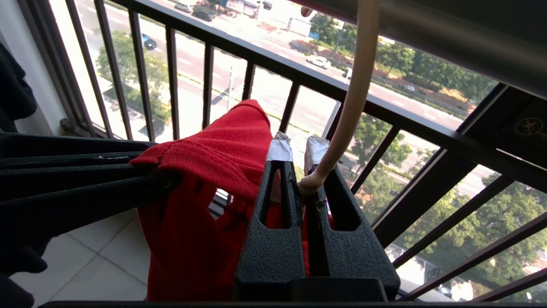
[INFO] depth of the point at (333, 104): 829 mm
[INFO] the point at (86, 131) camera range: 1530 mm
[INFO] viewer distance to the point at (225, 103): 1013 mm
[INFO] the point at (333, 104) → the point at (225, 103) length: 406 mm
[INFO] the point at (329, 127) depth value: 875 mm
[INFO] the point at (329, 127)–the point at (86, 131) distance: 1414 mm
